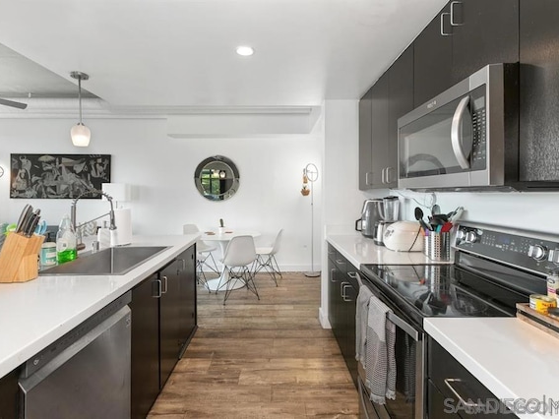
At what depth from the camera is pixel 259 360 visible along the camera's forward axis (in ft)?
7.83

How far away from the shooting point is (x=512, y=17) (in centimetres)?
105

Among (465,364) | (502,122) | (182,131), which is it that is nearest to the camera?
(465,364)

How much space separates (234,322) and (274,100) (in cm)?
229

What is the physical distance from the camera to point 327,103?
120 inches

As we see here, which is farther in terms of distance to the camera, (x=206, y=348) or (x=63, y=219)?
(x=206, y=348)

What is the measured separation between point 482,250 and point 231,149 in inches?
163

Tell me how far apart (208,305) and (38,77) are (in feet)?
11.0

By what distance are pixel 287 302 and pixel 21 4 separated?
335cm

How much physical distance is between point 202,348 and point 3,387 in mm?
1949

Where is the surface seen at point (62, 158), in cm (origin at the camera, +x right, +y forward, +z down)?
(-350, 496, -82)

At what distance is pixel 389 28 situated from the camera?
1751 millimetres

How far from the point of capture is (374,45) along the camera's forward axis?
1.96m

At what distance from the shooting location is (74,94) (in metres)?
4.34

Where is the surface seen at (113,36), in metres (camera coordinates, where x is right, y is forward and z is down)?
(-0.99, 1.84, -1.03)

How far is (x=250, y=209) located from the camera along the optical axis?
516 cm

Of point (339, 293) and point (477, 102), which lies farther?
point (339, 293)

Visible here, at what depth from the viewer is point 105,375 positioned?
1223 mm

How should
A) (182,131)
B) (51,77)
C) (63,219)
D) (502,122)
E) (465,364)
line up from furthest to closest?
(182,131) → (51,77) → (63,219) → (502,122) → (465,364)

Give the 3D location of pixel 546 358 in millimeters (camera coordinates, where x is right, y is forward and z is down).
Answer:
(616, 721, 344)

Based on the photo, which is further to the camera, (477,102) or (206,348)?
(206,348)

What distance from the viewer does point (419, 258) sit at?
6.30 feet

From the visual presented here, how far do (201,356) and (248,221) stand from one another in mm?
2880
